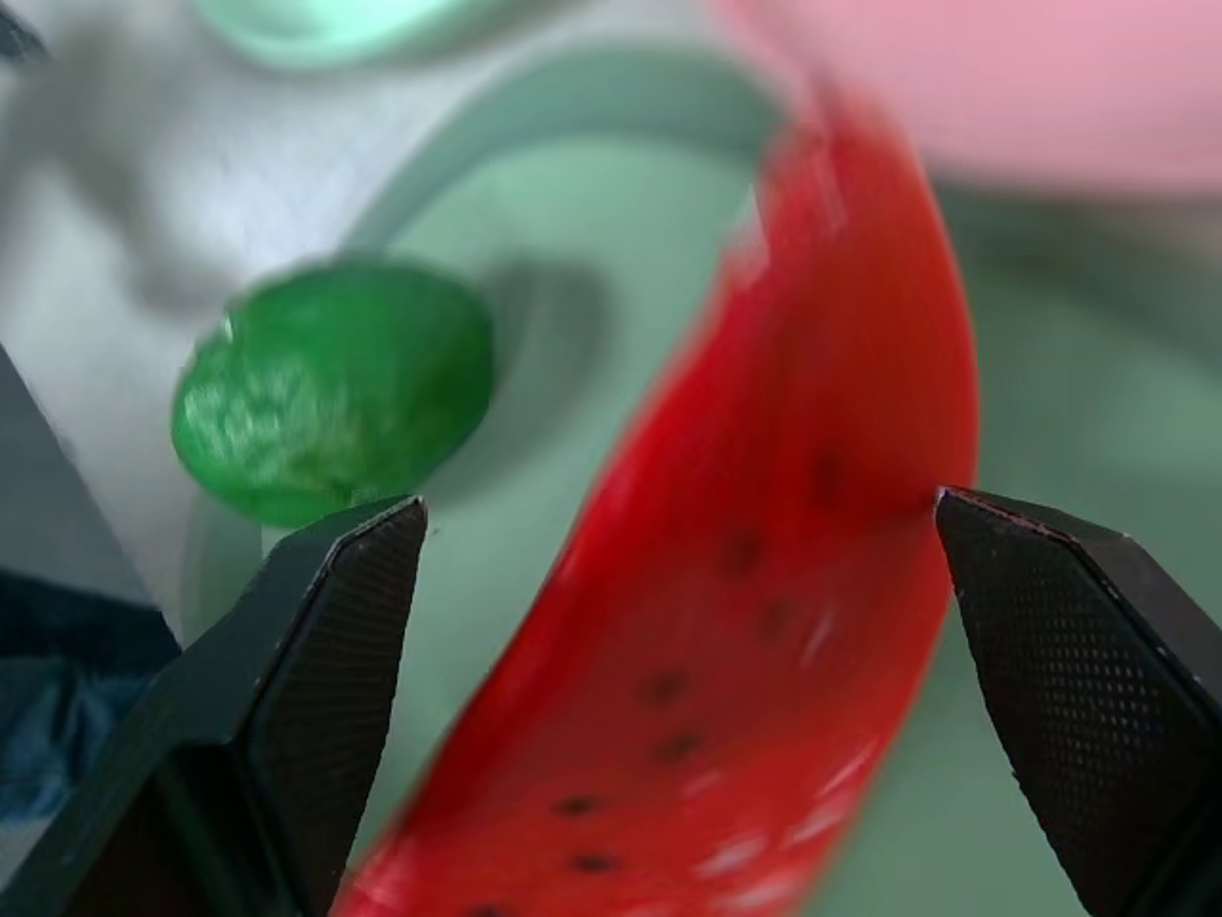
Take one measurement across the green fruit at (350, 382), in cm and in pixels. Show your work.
True size ≈ 6.9 cm
Opposite edges: (172, 438), (491, 339)
Size in the image = √((491 - 172)² + (438 - 339)²) = 334 px
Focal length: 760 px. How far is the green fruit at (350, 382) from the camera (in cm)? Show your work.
Depth = focal length · true size / size in the image = 760 · 6.9 / 334 = 15.7 cm
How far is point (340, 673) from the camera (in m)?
0.07
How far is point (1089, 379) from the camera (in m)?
0.12
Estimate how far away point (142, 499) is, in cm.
23.4
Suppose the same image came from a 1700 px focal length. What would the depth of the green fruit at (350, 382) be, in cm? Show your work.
Depth = focal length · true size / size in the image = 1700 · 6.9 / 334 = 35.1 cm
